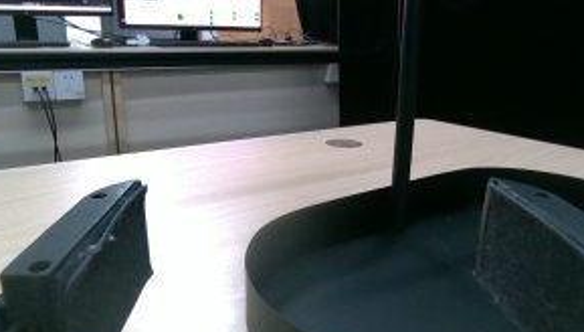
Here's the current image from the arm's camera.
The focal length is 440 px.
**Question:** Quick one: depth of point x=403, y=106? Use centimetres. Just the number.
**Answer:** 29.2

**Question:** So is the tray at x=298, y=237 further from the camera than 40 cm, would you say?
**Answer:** No

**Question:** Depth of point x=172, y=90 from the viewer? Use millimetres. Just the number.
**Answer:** 1494

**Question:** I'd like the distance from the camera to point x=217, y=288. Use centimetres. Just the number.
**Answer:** 24.2

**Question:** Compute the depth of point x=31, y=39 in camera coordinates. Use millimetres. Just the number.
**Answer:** 1509

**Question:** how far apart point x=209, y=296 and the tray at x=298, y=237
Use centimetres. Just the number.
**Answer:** 6.6

